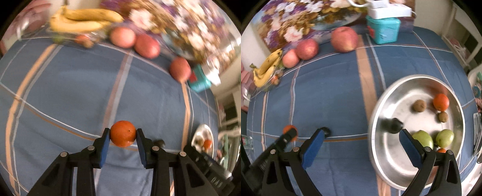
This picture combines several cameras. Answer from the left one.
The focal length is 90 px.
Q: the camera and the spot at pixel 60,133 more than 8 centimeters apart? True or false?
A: True.
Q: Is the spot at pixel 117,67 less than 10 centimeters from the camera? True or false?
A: False.
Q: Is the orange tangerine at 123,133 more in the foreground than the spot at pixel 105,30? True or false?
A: True.
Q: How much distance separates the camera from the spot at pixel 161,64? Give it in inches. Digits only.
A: 10.0
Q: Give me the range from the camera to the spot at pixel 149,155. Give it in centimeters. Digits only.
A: 6.9
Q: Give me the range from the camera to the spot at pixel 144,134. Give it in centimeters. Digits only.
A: 16.7
